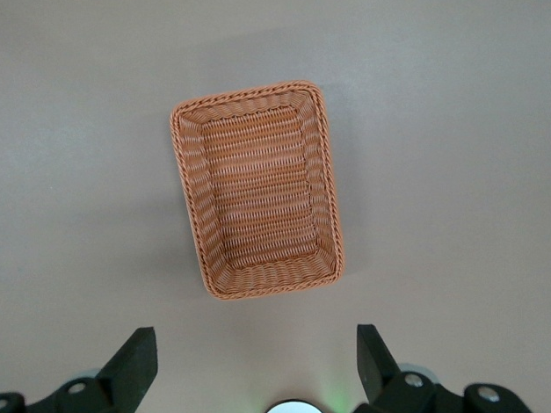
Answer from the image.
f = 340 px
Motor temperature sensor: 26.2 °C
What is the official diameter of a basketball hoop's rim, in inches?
A basketball hoop's rim is 18 inches in diameter.
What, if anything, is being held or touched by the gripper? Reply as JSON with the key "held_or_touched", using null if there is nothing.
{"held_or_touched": null}
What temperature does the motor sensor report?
The motor temperature sensor reports 26.2 °C.
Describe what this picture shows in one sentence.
An empty brown woven basket lies on a plain grey surface, with two black gripper fingers and part of a bright white round shape at the bottom edge.
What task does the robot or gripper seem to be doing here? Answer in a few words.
Possibly approaching a wicker basket
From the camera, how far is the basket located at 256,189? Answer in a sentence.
The camera sees the basket located at 256,189 at a depth of 23.9 inches.
